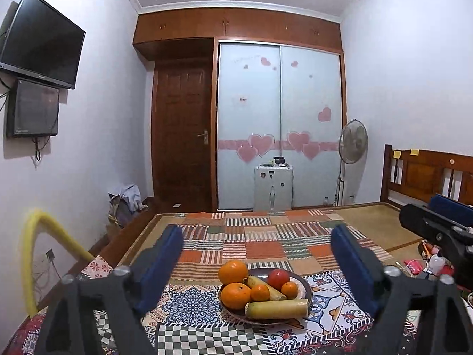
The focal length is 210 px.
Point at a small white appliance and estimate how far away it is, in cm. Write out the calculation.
Location: (273, 185)
Edge pixels: (254, 186), (292, 188)
Size in the image = √((292 - 254)² + (188 - 186)²) = 38 px
True size ≈ 34.4 cm
Depth = focal length · true size / size in the image = 210 · 34.4 / 38 = 190.1 cm
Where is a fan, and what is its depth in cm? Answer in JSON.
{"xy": [352, 140], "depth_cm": 184.3}
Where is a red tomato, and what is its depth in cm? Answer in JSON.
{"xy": [278, 279], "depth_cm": 39.8}
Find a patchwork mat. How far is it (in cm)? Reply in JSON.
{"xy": [257, 241], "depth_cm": 107.0}
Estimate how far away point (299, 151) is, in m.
2.333
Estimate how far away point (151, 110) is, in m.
2.590
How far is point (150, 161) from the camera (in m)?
2.684
